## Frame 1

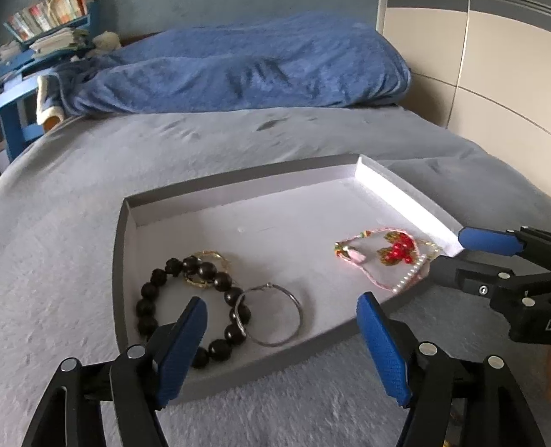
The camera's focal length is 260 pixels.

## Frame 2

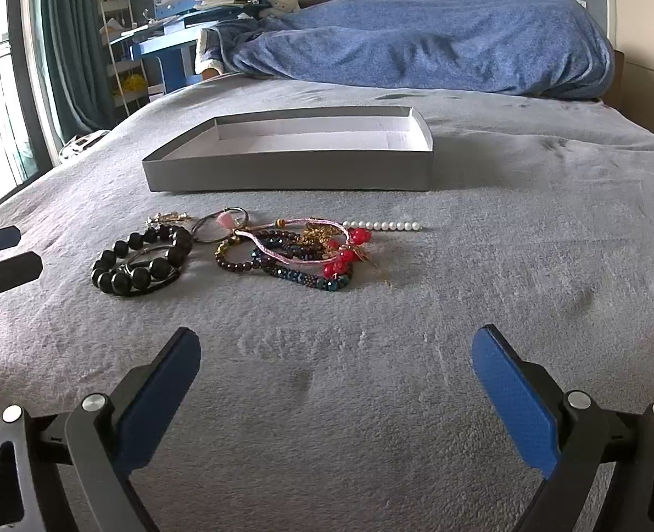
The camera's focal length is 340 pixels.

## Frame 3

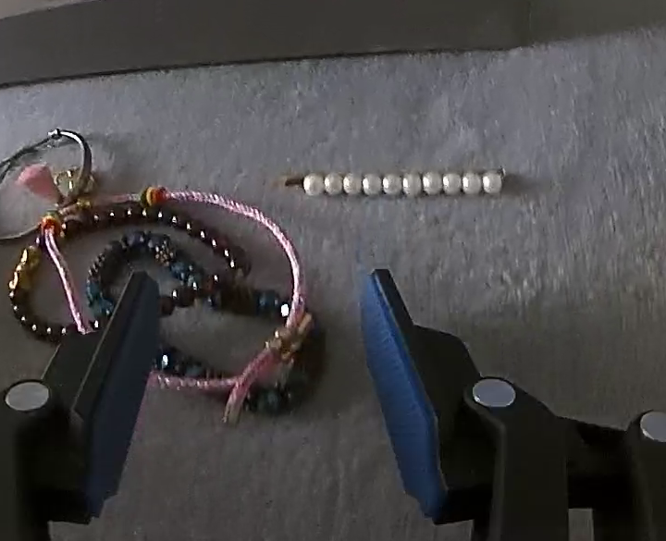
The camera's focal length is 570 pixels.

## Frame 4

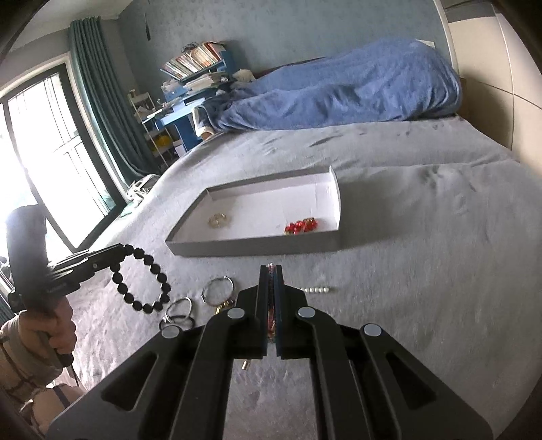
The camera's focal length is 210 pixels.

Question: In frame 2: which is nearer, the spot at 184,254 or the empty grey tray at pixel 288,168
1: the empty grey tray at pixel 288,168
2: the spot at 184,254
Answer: 2: the spot at 184,254

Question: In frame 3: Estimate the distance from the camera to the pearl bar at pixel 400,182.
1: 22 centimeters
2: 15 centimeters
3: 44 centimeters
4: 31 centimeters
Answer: 2: 15 centimeters

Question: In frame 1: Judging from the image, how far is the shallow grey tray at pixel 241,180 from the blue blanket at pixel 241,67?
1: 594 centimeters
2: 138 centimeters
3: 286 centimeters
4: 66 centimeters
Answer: 4: 66 centimeters

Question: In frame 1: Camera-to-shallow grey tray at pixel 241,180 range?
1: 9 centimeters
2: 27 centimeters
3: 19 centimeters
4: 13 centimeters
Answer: 2: 27 centimeters

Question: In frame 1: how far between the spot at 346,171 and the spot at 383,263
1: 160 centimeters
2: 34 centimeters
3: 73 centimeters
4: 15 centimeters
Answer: 4: 15 centimeters

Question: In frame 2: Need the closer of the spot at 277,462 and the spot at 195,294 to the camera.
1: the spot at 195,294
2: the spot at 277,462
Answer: 2: the spot at 277,462

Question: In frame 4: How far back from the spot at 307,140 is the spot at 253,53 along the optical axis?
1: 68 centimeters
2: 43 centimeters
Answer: 1: 68 centimeters

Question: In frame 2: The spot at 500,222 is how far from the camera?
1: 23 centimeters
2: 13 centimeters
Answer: 1: 23 centimeters

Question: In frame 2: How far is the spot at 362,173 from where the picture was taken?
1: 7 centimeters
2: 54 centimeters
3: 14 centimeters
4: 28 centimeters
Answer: 4: 28 centimeters

